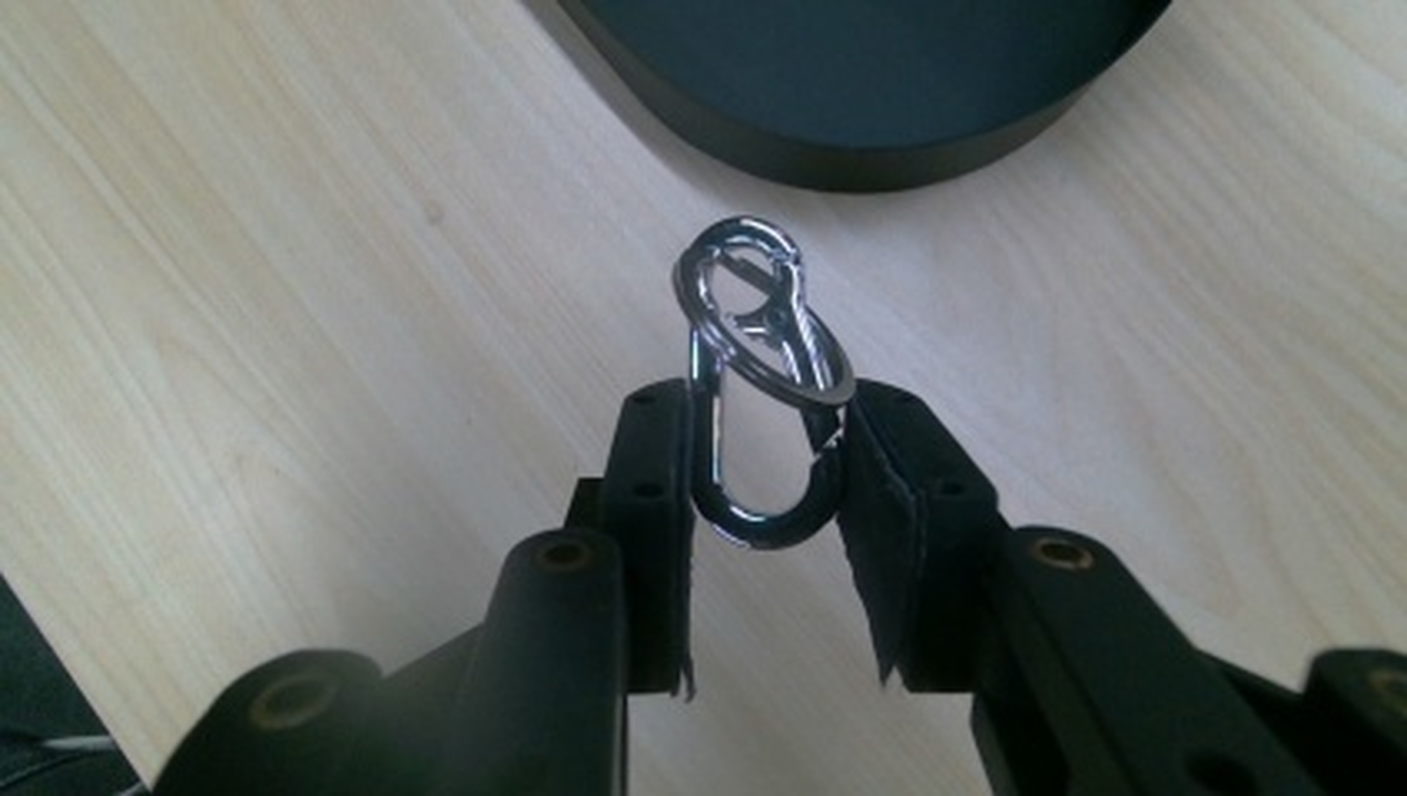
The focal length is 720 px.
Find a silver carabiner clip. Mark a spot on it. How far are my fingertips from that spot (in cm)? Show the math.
Where the fingertips would meet: at (759, 439), depth: about 11.2 cm
Silver carabiner clip: at (814, 383), depth: about 10.4 cm
Ahead = object depth - fingertip depth = 10.4 - 11.2 = -0.8 cm
Right of the fingertips: about 0.7 cm
Down from the fingertips: about -0.9 cm
Total distance = sqrt(ahead^2 + right^2 + down^2) = sqrt((-0.8)^2 + 0.7^2 + (-0.9)^2) = 1.4 cm
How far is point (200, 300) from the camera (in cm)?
19.5
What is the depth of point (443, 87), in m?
0.194
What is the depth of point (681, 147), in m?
0.188
